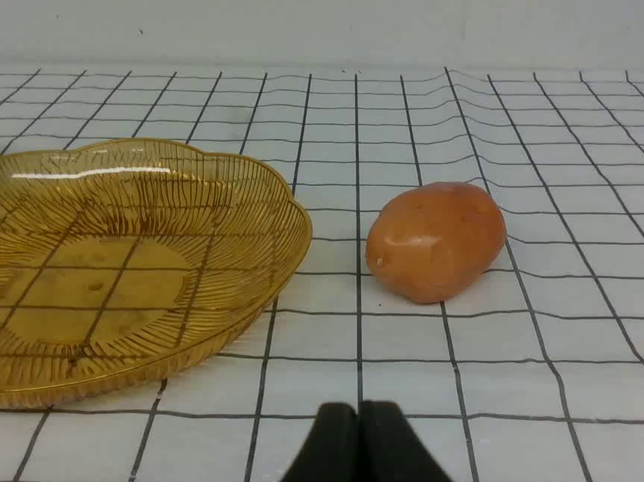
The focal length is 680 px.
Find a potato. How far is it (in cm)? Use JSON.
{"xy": [435, 242], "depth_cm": 35.6}
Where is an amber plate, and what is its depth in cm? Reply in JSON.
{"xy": [263, 220], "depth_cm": 42.6}
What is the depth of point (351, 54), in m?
0.725
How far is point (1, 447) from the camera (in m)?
0.299
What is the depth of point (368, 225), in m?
0.456
